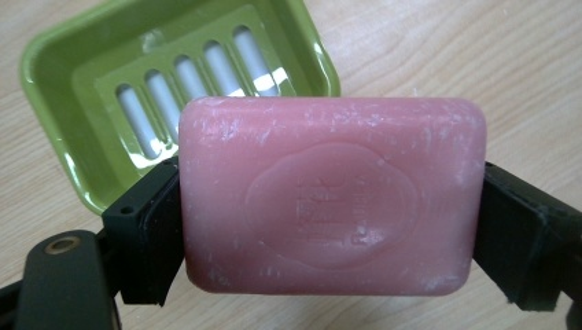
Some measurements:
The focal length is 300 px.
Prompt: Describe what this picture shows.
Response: A gripper with black fingers holds a pink bar of soap above a light wooden surface, with a green slotted soap dish behind it.

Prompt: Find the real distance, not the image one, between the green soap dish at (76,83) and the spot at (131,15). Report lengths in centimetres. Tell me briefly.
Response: approx 4.7 centimeters

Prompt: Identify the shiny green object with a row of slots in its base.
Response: It is a soap dish.

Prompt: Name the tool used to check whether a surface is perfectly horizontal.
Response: A spirit level.

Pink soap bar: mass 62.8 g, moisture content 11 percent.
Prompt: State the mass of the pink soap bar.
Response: The pink soap bar has a mass of 62.8 g.

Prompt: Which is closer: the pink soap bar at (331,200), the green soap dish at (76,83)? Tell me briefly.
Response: The pink soap bar, it seems.

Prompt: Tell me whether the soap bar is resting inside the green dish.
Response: No, it isn't.

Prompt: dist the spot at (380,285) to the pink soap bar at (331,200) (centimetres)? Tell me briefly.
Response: Around 2.6 centimeters.

